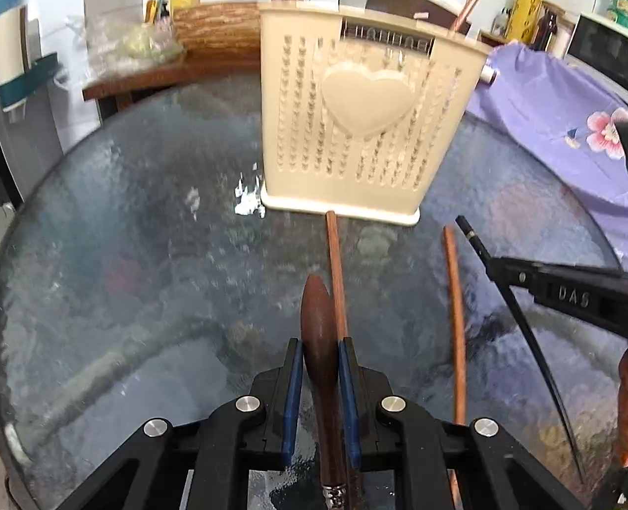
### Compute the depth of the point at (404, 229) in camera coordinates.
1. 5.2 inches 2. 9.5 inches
2. 9.5 inches

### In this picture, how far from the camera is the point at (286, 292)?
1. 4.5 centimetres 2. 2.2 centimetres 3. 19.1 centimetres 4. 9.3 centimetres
3. 19.1 centimetres

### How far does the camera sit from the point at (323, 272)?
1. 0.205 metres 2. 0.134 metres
1. 0.205 metres

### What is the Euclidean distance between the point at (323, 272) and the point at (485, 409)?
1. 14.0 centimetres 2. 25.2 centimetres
1. 14.0 centimetres

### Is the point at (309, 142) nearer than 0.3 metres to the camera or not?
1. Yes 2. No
1. Yes

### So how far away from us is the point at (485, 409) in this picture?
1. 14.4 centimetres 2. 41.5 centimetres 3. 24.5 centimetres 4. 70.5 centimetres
1. 14.4 centimetres

